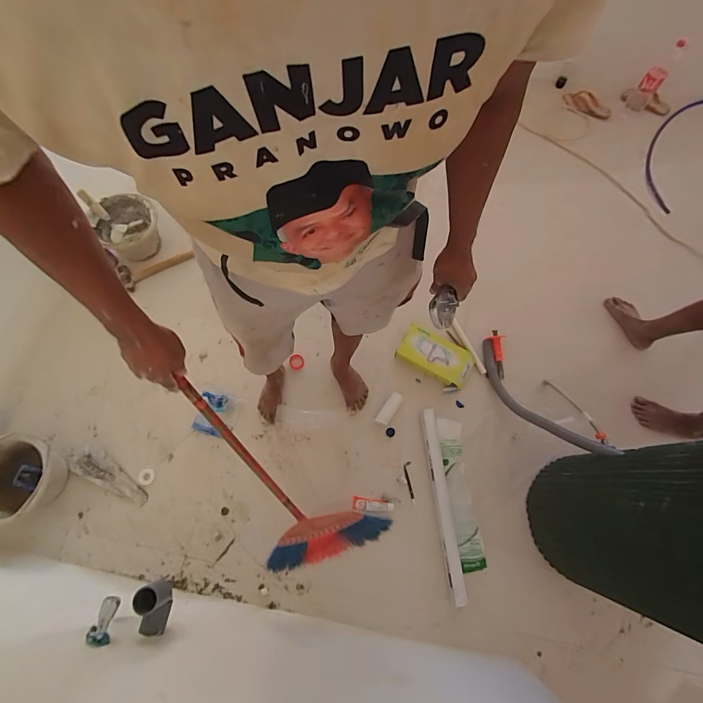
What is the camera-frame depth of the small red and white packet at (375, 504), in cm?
124.6
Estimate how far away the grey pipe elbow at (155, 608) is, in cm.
84.4
